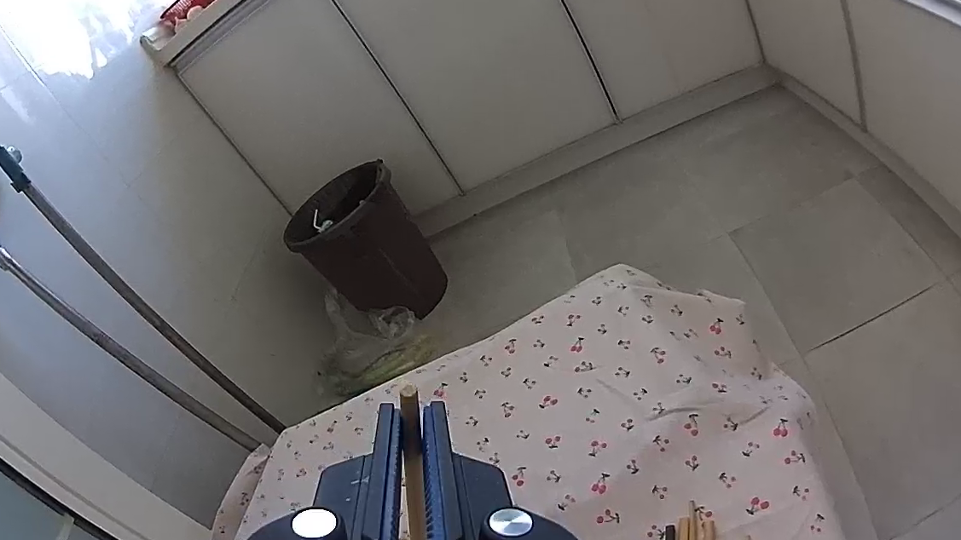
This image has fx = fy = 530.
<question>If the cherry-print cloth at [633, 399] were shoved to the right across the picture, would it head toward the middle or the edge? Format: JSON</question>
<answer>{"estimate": "the edge"}</answer>
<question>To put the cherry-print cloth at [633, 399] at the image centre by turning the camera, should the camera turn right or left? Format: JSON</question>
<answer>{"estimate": "right"}</answer>
